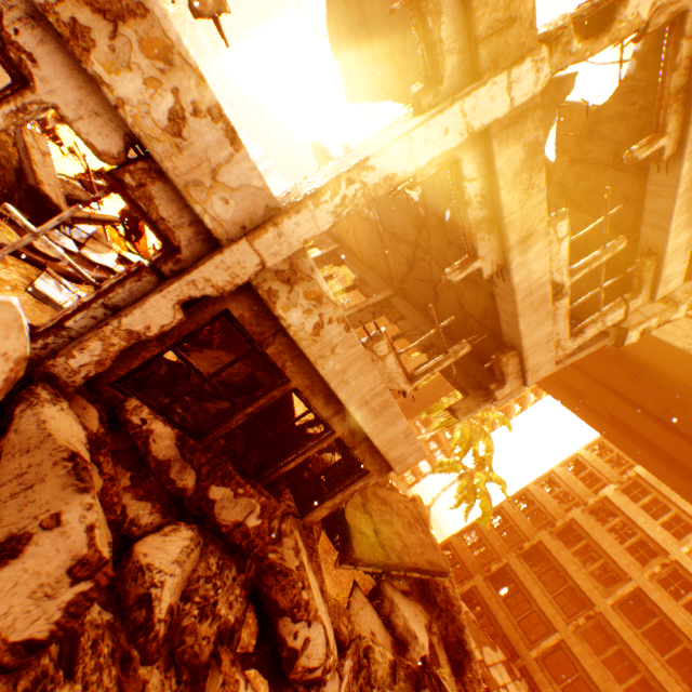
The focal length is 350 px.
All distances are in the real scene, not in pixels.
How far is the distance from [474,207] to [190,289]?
135 inches

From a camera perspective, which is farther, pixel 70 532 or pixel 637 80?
pixel 637 80

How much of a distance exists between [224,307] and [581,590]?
31.4 m

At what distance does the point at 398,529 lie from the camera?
9.20 meters

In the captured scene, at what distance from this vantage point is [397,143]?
3.33 metres

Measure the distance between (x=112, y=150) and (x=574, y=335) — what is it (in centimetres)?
739

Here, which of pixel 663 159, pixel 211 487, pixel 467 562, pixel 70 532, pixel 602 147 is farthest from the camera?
pixel 467 562

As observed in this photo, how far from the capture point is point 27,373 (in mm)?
3369

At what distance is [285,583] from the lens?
4.30 metres

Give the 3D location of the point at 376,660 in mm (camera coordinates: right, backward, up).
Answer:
(517, -5801, -5266)

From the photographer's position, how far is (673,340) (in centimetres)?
1488

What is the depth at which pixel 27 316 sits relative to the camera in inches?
174

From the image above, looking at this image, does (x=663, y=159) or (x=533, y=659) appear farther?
(x=533, y=659)

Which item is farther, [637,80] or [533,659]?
[533,659]

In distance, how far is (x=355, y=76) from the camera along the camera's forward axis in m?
6.04

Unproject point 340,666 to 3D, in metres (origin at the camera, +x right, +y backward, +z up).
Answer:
(-0.09, -5.02, -4.65)

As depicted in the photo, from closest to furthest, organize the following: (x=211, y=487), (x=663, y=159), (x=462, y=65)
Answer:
(x=462, y=65)
(x=211, y=487)
(x=663, y=159)

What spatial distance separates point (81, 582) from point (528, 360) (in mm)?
6513

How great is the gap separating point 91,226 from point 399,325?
7648 mm

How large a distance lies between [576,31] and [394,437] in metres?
5.60

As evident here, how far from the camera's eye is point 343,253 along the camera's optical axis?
14.4 metres

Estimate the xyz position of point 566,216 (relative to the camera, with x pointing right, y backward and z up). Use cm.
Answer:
(310, -487, 182)

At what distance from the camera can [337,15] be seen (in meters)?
5.41
